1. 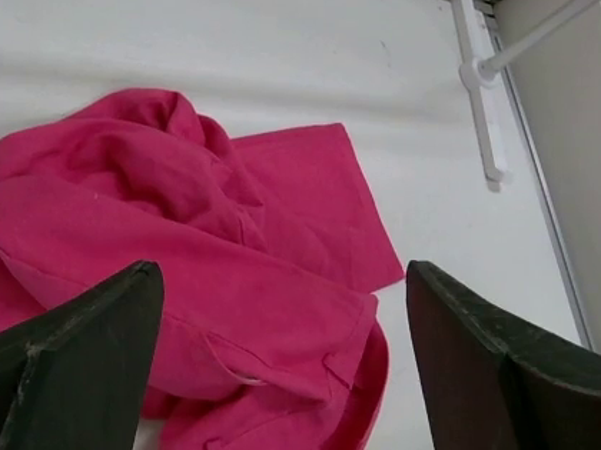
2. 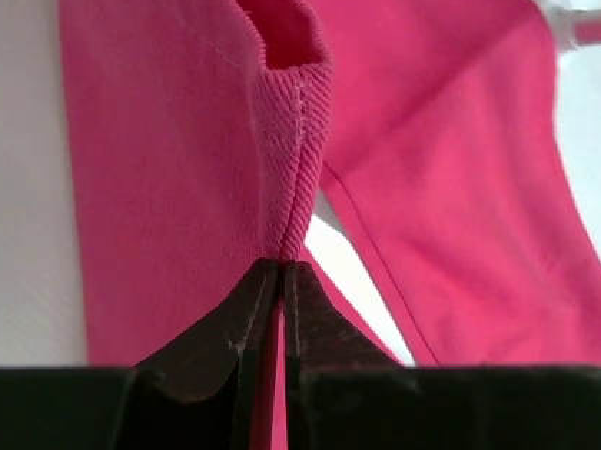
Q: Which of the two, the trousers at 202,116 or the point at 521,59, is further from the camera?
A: The point at 521,59.
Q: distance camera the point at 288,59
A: 14.1 cm.
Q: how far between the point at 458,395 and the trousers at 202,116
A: 14.2 cm.
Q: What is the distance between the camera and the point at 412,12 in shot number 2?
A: 34.7 cm.
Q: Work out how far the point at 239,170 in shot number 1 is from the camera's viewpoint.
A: 53.5 cm.
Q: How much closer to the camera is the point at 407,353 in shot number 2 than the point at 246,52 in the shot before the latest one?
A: 25.2 cm.
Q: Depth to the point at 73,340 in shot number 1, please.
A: 9.3 cm.
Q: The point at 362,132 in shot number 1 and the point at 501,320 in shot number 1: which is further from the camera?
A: The point at 362,132 in shot number 1.
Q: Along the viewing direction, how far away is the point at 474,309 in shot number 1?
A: 10.4 cm.
